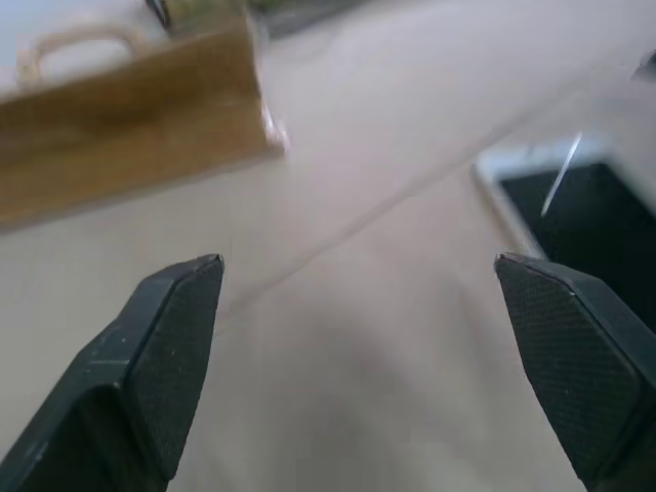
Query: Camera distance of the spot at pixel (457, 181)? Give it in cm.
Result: 17.8
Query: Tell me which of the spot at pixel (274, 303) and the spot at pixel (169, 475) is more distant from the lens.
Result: spot at pixel (274, 303)
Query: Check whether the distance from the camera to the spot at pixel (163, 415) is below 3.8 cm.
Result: nope
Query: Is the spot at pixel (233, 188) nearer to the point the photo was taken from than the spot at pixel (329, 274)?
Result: nope
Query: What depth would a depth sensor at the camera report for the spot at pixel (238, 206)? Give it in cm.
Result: 17.7
